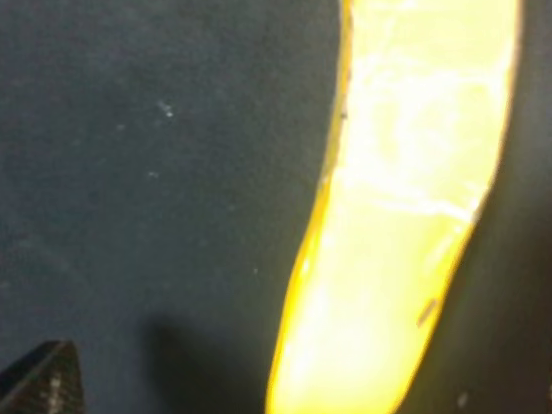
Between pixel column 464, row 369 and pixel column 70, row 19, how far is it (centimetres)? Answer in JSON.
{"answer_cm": 14.1}
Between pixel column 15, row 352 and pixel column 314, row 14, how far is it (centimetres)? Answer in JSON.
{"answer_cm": 11.9}
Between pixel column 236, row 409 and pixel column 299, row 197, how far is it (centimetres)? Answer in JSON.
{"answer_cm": 6.6}
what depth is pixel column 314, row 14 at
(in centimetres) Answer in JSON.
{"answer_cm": 14.8}
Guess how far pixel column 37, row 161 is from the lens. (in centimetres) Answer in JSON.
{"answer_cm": 15.4}
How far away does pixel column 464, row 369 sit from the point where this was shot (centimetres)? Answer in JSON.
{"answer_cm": 17.7}
